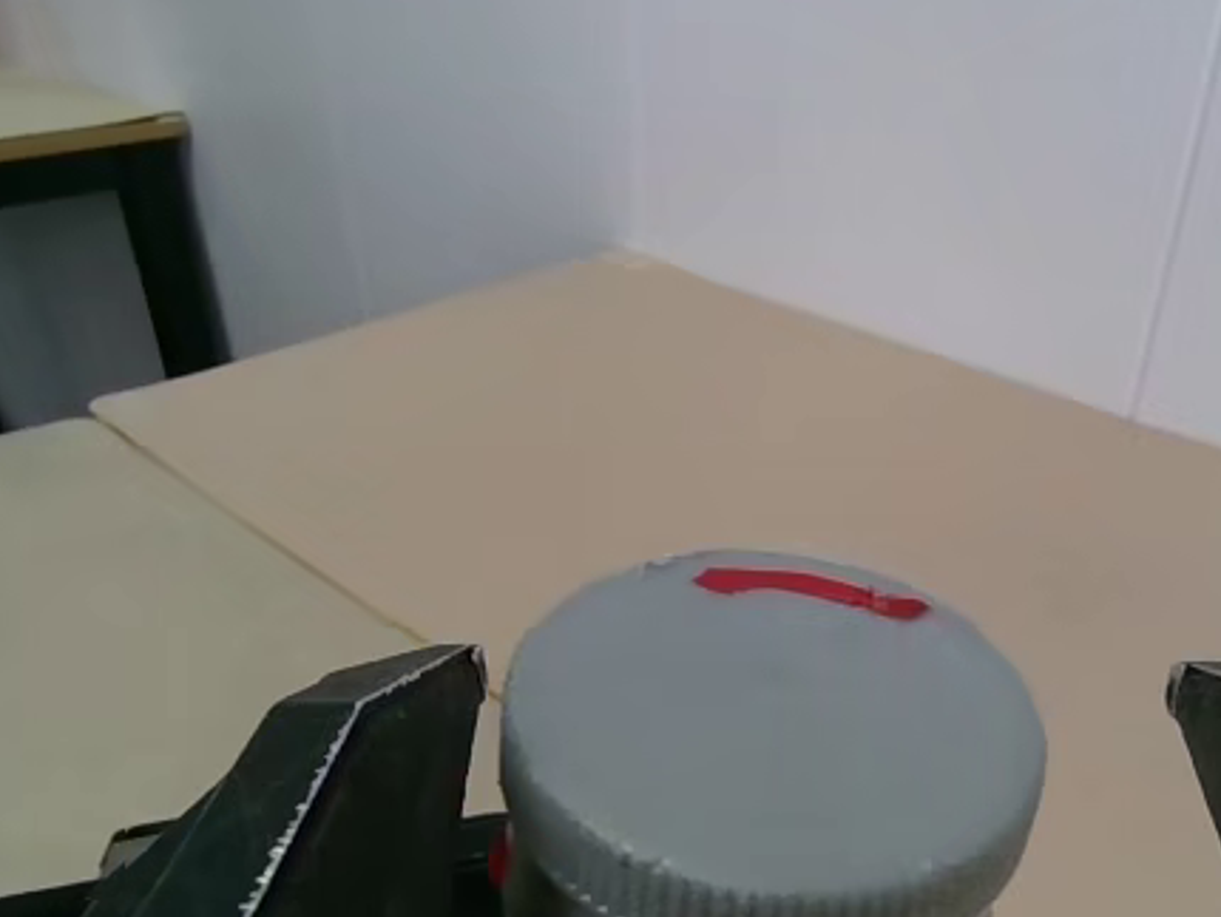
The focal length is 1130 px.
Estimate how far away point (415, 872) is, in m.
0.08
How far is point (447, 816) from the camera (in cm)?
8.3
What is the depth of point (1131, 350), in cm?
60.4
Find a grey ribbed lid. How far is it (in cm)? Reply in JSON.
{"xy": [768, 742], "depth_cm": 8.3}
